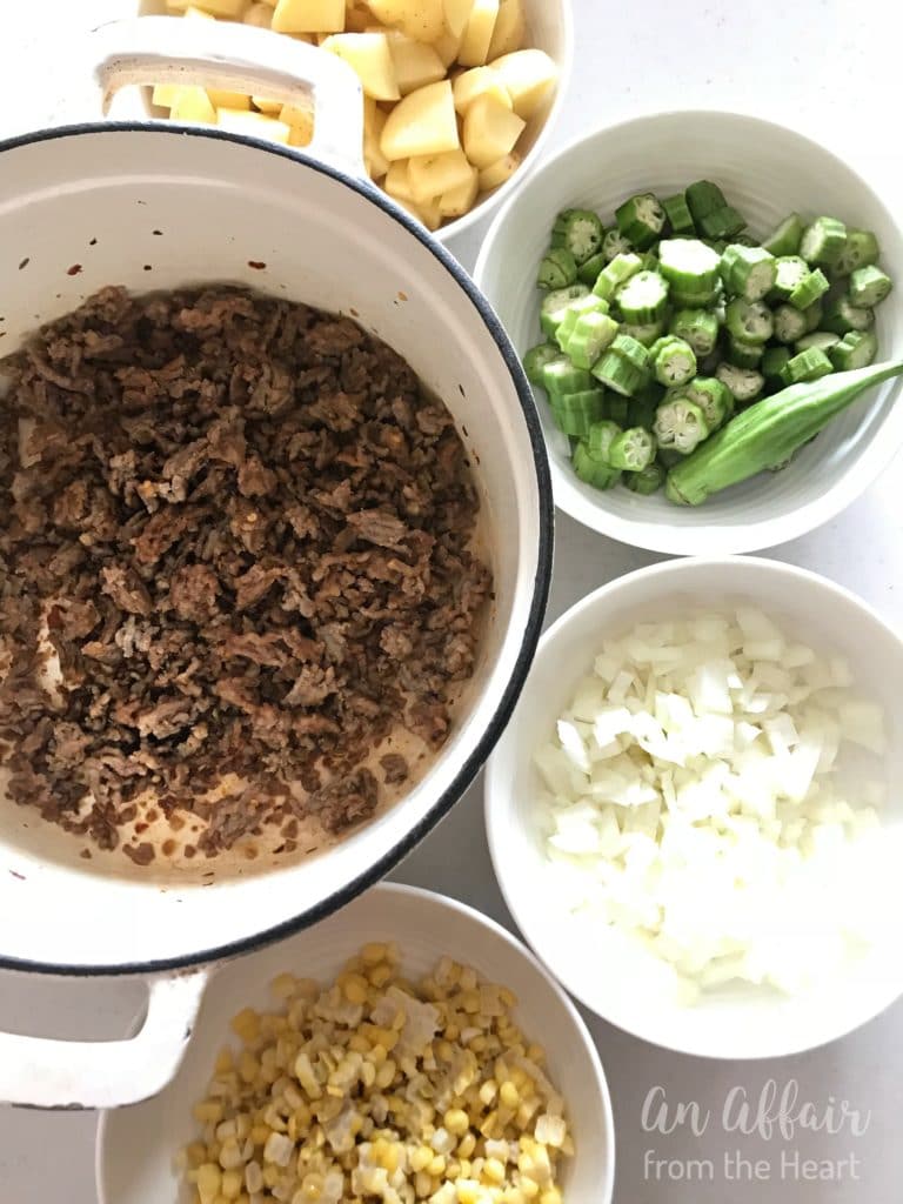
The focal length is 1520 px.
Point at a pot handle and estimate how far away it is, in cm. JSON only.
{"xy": [239, 72], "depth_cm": 52.6}
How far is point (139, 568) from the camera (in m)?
0.621
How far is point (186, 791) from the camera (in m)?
0.625
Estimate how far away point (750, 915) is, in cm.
62.9
